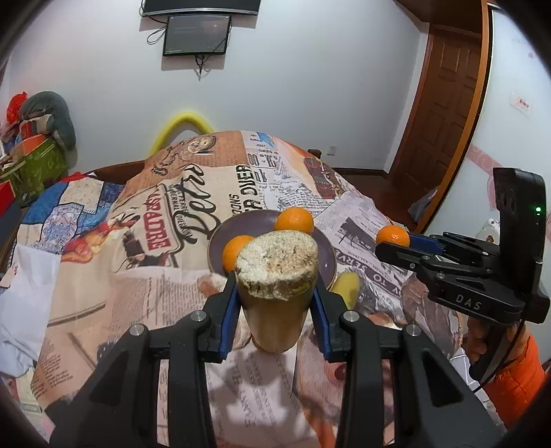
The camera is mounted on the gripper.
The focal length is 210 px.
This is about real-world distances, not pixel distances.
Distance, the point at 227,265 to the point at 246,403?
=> 6.7 in.
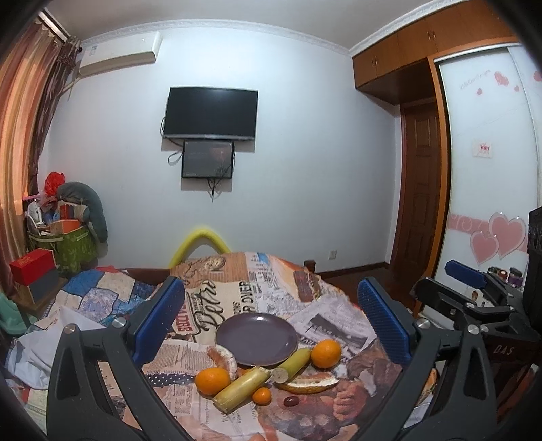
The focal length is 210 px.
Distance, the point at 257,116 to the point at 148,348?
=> 70.7 in.
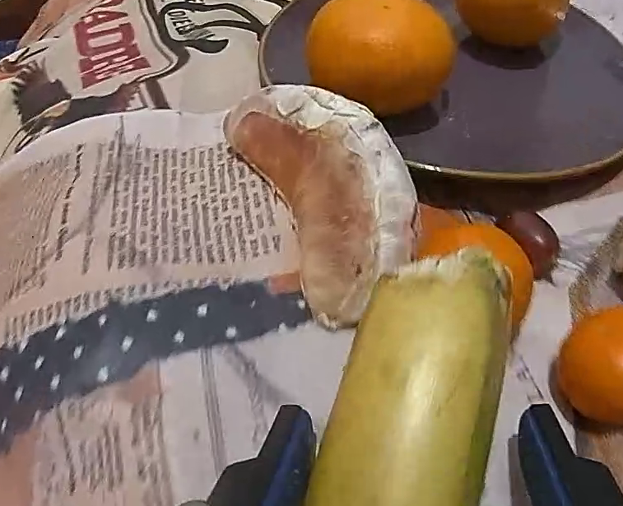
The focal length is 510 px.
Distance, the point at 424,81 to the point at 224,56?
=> 4.5 in.
